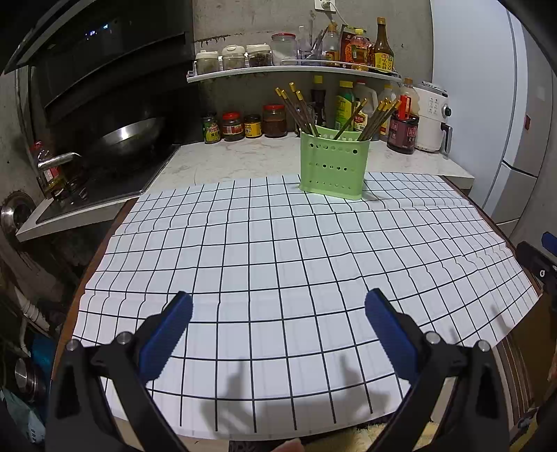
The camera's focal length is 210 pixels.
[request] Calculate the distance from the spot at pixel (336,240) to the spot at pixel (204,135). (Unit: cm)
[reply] 70.9 cm.
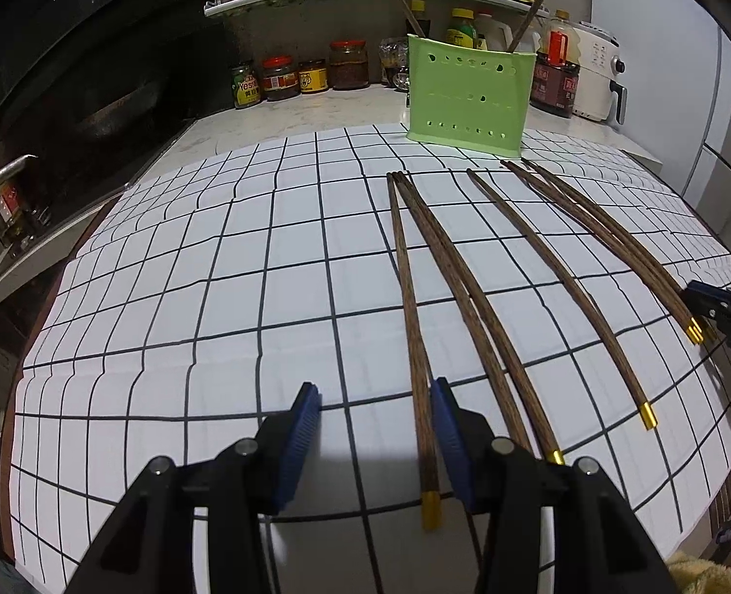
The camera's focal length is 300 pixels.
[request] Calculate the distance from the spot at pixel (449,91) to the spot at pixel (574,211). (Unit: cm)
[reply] 18.4 cm.
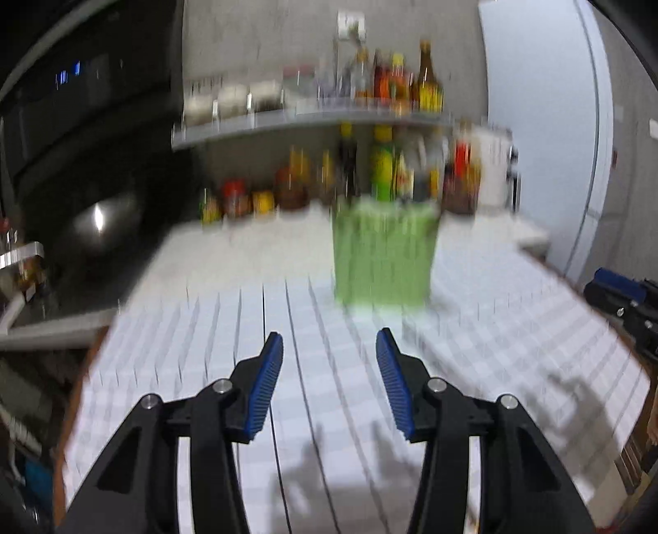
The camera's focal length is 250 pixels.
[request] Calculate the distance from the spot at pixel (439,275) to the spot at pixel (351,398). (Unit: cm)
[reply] 29.1 cm.
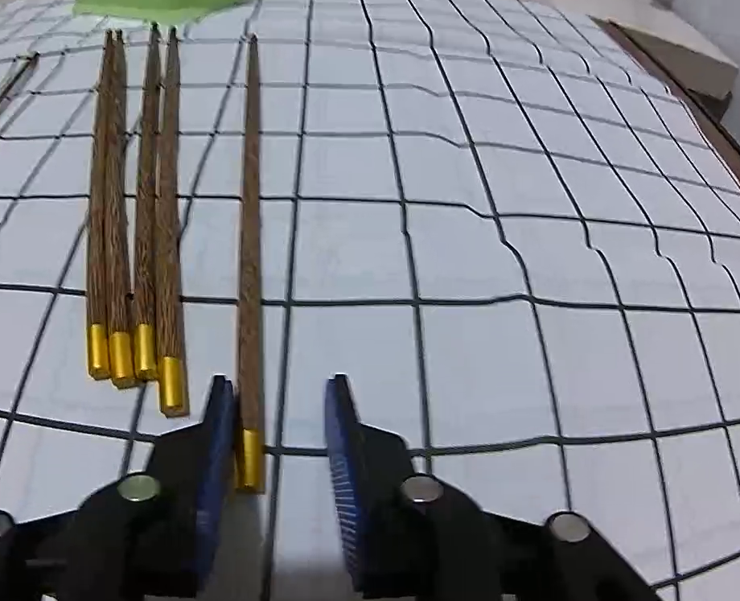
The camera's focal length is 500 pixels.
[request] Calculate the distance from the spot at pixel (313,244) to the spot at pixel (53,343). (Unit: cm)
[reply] 9.3 cm.
